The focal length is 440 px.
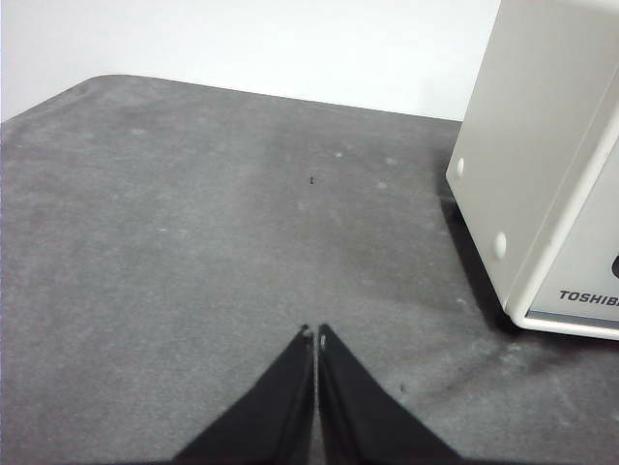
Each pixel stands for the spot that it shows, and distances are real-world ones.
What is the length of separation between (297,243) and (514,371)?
0.184 metres

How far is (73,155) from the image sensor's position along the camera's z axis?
455 millimetres

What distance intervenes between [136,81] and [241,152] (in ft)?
0.992

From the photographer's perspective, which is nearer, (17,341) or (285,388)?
(285,388)

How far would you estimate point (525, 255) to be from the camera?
26.0cm

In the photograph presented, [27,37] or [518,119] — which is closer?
[518,119]

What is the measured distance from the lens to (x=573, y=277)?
252 mm

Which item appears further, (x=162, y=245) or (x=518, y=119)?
(x=162, y=245)

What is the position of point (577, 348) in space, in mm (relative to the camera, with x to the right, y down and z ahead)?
(177, 78, 299)

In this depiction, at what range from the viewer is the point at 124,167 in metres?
0.447

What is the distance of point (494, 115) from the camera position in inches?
13.10

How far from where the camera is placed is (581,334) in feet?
0.902

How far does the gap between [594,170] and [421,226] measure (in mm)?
208

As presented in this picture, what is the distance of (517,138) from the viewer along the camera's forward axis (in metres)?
0.289

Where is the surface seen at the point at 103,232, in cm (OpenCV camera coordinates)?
(-16.9, -0.1, 35.0)

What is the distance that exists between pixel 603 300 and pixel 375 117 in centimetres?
47.8

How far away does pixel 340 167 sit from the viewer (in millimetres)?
508

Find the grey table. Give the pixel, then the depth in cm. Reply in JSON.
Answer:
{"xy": [194, 270], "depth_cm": 32.3}
